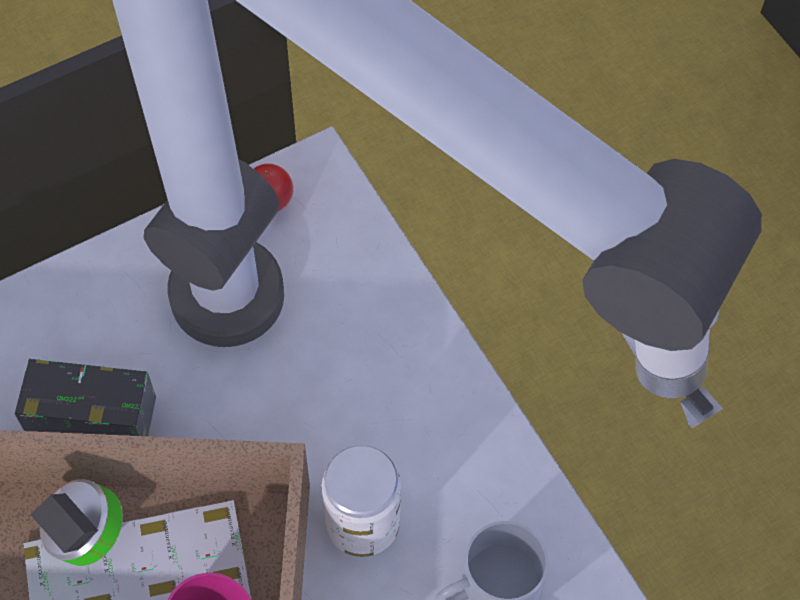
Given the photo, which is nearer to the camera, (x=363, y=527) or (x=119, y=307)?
(x=363, y=527)

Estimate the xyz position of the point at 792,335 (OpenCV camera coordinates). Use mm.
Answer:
(727, 66, 2716)

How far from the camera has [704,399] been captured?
1.26 metres

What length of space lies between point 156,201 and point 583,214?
1.04 metres

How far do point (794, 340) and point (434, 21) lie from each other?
5.854ft

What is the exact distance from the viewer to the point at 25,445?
150.0 centimetres

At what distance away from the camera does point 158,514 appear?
5.188 feet

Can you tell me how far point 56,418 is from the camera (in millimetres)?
1561

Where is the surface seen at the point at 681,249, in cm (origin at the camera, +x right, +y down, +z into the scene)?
(20.7, -3.7, 107.8)

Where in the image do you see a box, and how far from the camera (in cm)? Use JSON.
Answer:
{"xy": [85, 399], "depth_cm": 157.1}

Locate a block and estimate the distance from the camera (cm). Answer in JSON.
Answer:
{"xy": [64, 522], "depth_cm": 144.7}

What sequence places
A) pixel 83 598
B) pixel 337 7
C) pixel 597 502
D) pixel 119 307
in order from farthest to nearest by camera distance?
pixel 597 502, pixel 119 307, pixel 83 598, pixel 337 7

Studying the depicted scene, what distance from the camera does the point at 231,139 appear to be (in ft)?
4.64

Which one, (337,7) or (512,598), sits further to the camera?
(512,598)

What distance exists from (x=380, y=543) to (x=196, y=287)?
35.0 cm

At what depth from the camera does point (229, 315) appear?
5.441 ft

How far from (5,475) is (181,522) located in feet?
0.65

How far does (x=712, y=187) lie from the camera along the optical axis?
3.621ft

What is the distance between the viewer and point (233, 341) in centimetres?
166.3
